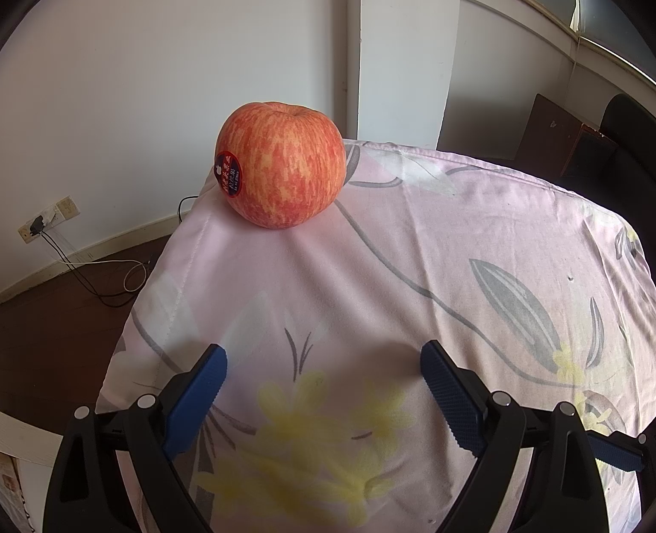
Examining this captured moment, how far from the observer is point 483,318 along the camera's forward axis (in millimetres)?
126

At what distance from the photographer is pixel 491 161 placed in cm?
106.4

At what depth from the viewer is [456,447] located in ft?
0.28

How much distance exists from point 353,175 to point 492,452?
193mm

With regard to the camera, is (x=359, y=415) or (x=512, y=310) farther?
(x=512, y=310)

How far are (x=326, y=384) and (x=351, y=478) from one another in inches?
1.73

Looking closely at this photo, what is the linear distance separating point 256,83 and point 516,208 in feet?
2.25

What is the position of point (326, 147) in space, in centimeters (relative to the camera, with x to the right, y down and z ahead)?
(-0.1, -6.5, 13.4)

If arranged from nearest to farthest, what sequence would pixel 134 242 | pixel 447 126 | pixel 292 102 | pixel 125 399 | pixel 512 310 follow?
pixel 125 399 < pixel 512 310 < pixel 292 102 < pixel 134 242 < pixel 447 126

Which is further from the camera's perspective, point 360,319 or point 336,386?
point 360,319

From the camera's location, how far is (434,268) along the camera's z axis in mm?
146

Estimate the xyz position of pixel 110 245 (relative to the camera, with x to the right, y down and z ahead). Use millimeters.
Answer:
(-847, -91, 770)

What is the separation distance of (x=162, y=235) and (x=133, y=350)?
902 mm

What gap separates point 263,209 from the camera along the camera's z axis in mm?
137

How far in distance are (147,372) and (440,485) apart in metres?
0.15

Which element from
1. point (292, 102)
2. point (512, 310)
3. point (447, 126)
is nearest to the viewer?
point (512, 310)

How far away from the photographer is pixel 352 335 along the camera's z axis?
0.401 feet

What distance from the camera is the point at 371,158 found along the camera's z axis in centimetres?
19.4

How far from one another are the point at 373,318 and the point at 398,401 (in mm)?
43

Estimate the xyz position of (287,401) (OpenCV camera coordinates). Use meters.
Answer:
(-0.017, 0.058, 0.103)

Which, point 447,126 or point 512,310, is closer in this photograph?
point 512,310

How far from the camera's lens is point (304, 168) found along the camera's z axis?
0.13 metres

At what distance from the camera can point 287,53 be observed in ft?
1.69
